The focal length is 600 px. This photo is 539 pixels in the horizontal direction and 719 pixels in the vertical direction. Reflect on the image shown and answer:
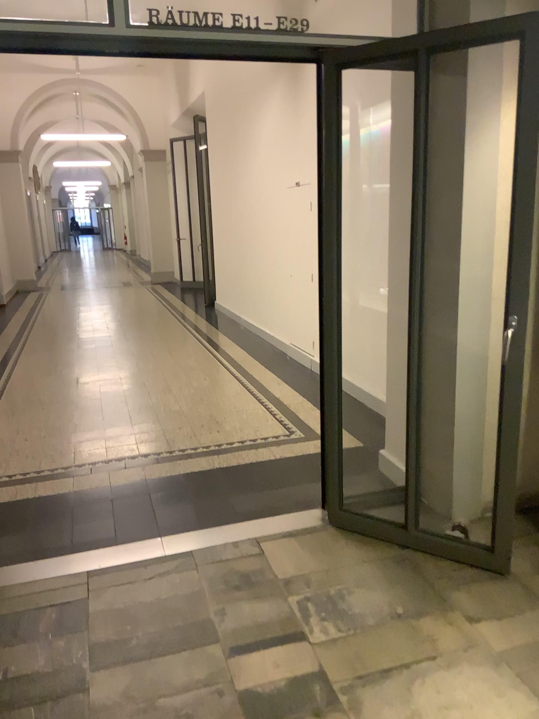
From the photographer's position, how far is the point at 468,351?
270cm

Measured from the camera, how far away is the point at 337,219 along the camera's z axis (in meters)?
2.63

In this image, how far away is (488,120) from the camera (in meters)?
2.44

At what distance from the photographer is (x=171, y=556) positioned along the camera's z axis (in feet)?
8.73

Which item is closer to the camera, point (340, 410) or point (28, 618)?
point (28, 618)

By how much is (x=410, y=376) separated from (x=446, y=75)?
1.24 metres

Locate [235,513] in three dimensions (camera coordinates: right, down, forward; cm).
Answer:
(-16, 82, 301)

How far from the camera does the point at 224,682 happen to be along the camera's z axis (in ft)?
6.35

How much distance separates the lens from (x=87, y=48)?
226cm

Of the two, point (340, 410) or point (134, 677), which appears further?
point (340, 410)

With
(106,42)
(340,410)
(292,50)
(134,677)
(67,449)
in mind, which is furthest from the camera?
(67,449)

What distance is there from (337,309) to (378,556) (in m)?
1.13

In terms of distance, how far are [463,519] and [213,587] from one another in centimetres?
114

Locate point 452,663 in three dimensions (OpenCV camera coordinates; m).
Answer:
(0.61, 1.04, 1.99)

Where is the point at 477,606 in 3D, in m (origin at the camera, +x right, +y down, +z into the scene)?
(0.79, 0.97, 2.26)

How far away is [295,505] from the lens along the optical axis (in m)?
3.08

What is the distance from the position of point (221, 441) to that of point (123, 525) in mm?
1205

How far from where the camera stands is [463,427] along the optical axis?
274 centimetres

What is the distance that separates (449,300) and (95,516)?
203cm

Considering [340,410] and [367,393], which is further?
[367,393]

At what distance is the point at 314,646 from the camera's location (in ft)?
6.84

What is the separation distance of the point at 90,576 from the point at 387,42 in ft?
8.06

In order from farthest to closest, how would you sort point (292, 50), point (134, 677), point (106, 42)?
1. point (292, 50)
2. point (106, 42)
3. point (134, 677)
